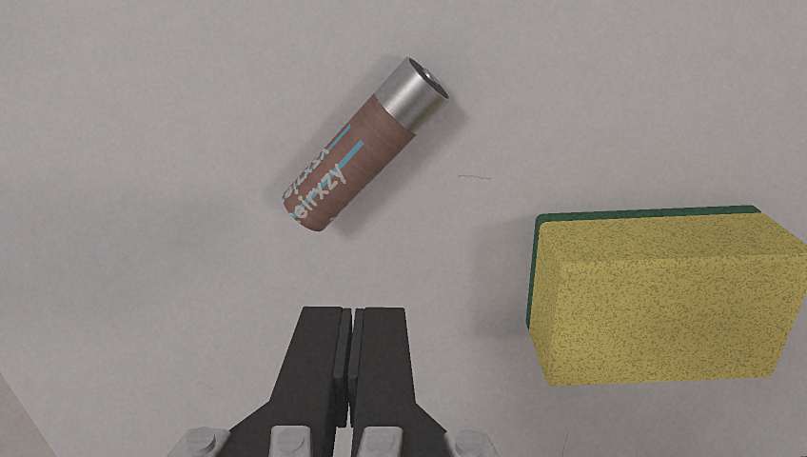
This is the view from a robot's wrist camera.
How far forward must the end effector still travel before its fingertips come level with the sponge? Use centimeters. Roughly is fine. 5 cm
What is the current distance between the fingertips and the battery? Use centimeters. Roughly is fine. 8 cm
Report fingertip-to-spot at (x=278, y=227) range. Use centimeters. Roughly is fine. 10 cm
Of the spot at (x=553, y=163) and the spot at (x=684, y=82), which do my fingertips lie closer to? the spot at (x=553, y=163)
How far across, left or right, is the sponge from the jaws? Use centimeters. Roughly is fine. right by 11 cm
